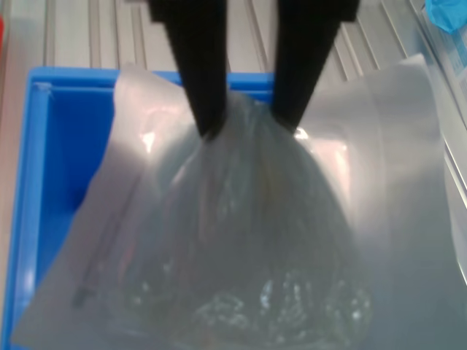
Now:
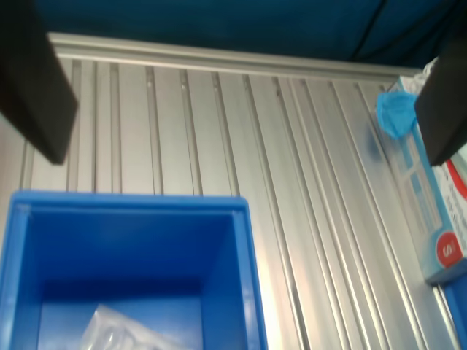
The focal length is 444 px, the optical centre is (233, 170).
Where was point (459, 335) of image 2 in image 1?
out of view
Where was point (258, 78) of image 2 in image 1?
out of view
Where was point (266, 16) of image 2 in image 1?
out of view
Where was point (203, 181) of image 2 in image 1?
hidden
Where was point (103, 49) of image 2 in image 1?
out of view
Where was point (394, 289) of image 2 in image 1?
[453, 194]
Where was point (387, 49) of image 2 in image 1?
out of view
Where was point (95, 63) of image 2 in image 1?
out of view
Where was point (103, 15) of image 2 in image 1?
out of view
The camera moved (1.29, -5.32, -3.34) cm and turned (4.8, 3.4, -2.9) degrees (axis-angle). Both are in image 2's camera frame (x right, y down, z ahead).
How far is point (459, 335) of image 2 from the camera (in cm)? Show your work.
Same point in image 1: out of view, so can't triangulate
Depth by eye ≈ 43.7 cm
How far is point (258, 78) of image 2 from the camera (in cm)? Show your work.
Same point in image 1: out of view, so can't triangulate
Depth by eye ≈ 56.7 cm
